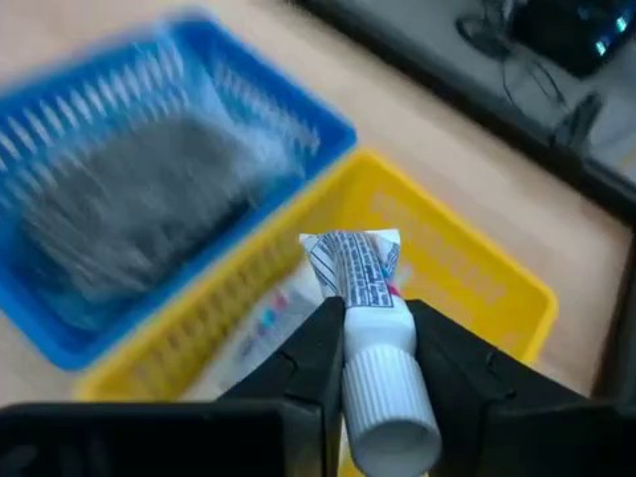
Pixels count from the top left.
The distance from the camera to pixel (21, 142) is 0.186 m.
Given the white tube at pixel (358, 337) and the yellow tray at pixel (484, 286), the farther one from the lens is the yellow tray.
Out of pixel (494, 159) and pixel (168, 294), the one further from the camera is pixel (494, 159).
The range from the camera to pixel (618, 31) is 1.911 m.
Of pixel (361, 424) and pixel (76, 213), the one sitting further away is pixel (76, 213).
From the lens, pixel (403, 60) is about 0.335 m away.
